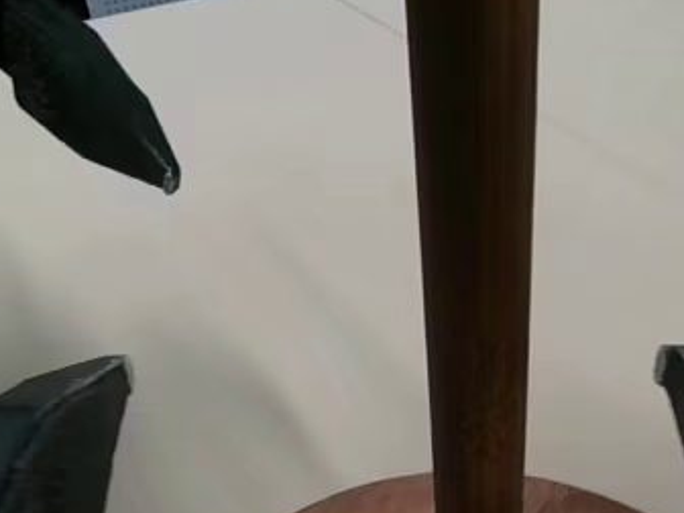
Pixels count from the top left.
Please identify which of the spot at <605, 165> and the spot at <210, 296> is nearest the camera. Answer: The spot at <210, 296> sits closer.
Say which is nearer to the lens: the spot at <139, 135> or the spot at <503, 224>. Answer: That's the spot at <503, 224>.
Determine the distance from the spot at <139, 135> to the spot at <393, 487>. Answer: About 91 mm.
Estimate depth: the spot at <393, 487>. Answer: 169 mm or so.
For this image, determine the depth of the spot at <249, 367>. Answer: Somewhere near 252 mm.
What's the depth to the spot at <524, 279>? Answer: That's 84 mm.
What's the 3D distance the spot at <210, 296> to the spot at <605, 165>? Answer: About 174 mm apart.
